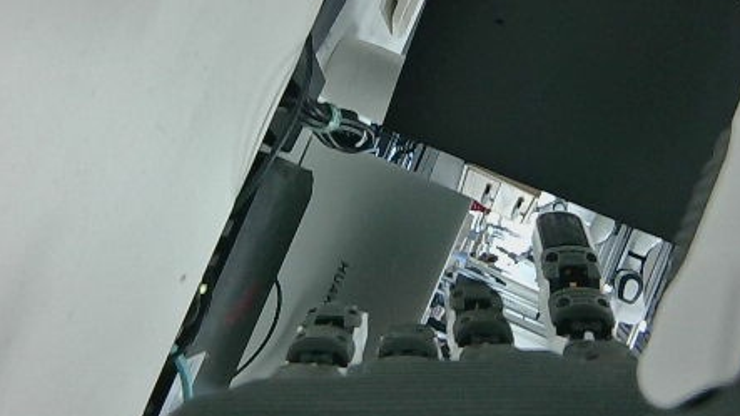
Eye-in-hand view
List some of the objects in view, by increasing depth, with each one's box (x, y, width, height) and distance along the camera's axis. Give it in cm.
black cable: [302, 99, 76, 55], 68.3 cm
black rectangular bar: [187, 159, 127, 234], 69.6 cm

